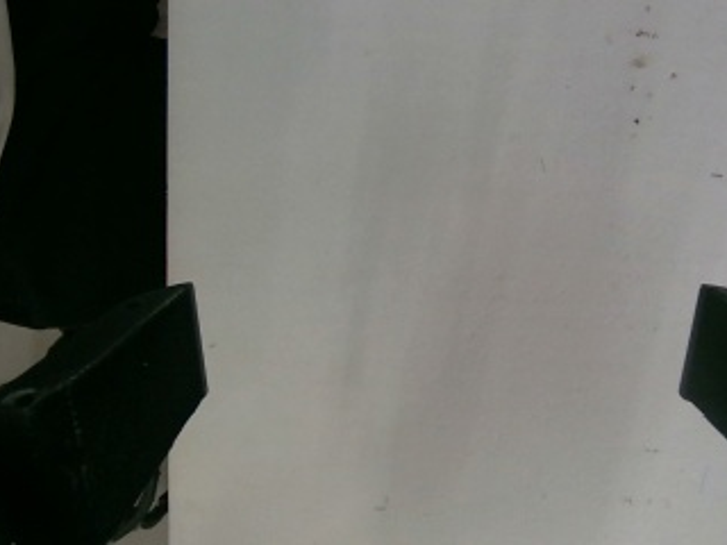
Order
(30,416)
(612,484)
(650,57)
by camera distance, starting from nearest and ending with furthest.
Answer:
(30,416)
(650,57)
(612,484)

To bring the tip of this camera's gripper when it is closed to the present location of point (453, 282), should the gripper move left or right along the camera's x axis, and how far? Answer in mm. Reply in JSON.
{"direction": "right", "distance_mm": 22}

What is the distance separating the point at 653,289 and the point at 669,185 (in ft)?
0.145

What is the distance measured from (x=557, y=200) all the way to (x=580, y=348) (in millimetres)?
66

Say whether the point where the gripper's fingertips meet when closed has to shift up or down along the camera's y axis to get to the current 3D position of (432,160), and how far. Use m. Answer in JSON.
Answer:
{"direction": "up", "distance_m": 0.052}

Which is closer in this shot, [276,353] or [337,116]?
[337,116]

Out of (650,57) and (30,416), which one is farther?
(650,57)

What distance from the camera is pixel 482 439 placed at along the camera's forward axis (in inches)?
8.69

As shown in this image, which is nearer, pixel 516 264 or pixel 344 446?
pixel 516 264

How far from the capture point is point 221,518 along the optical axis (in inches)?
9.21

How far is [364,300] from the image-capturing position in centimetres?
21.0

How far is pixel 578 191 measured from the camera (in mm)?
197

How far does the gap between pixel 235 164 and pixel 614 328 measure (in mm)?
174

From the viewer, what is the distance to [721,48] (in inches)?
7.20

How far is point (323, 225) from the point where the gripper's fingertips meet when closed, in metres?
0.102

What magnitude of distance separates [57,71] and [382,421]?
0.262m

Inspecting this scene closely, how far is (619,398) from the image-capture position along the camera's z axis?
0.214 metres

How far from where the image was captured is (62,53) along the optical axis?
287mm

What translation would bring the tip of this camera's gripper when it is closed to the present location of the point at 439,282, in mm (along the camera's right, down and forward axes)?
(16, -2, 96)

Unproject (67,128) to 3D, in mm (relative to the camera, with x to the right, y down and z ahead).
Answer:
(-166, -81, 288)

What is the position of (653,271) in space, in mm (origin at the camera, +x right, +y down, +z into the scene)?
(123, 0, 202)

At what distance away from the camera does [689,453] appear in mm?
217

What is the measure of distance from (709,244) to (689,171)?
3.3cm

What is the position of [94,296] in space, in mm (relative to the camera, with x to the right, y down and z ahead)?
(-171, 15, 325)

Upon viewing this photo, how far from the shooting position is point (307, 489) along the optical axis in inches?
9.02

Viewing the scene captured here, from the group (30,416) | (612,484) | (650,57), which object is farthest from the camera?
(612,484)

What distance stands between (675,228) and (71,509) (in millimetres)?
220
